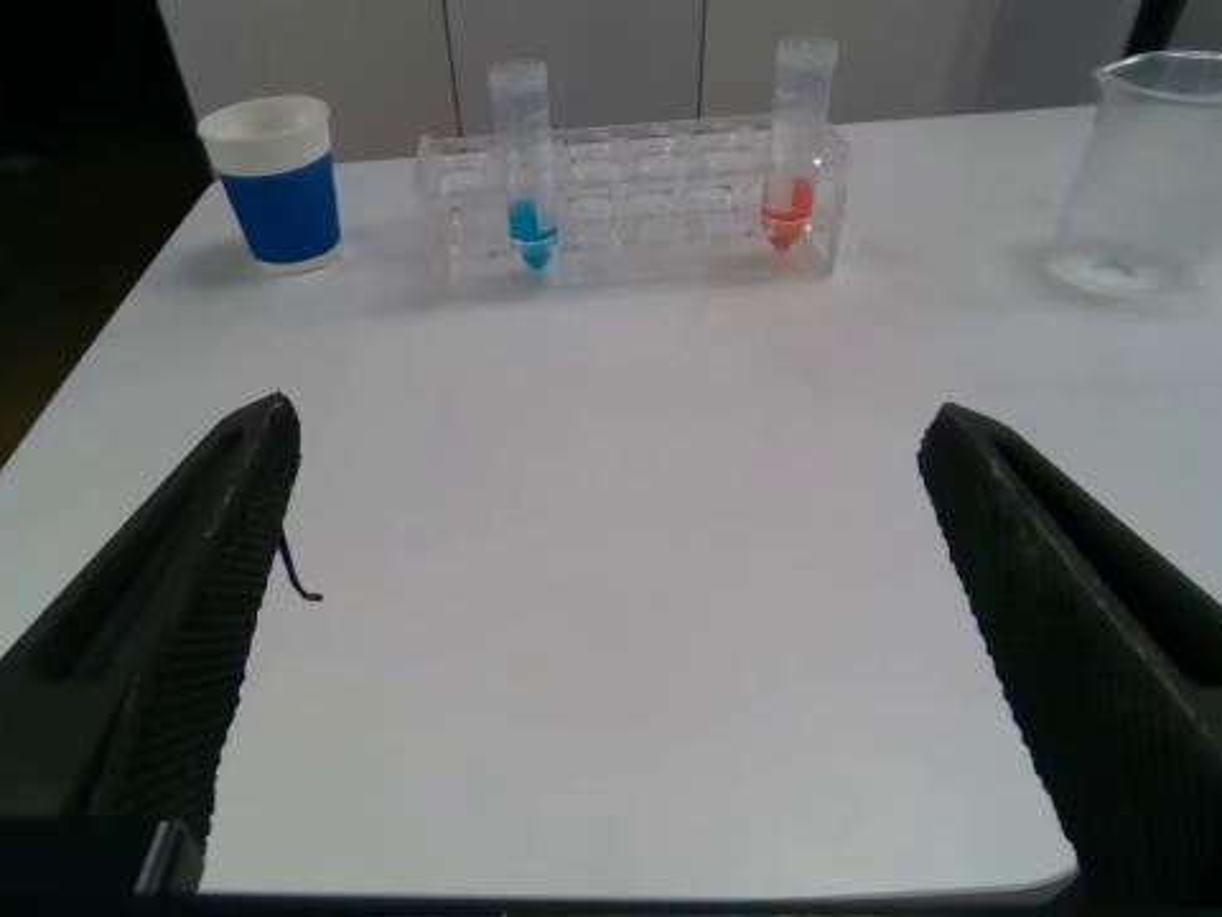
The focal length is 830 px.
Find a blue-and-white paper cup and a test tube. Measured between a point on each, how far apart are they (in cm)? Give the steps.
Blue-and-white paper cup: at (268, 138), depth ≈ 46.7 cm
Test tube: at (523, 75), depth ≈ 44.1 cm
Offset in the image plane ≈ 14.7 cm
Depth offset = 46.7 - 44.1 = 2.6 cm
Distance = sqrt(offset in the image plane^2 + depth offset^2) = sqrt(14.7^2 + 2.6^2) = 14.9 cm
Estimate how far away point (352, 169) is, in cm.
65.7
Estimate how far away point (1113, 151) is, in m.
0.410
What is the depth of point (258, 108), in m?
0.514
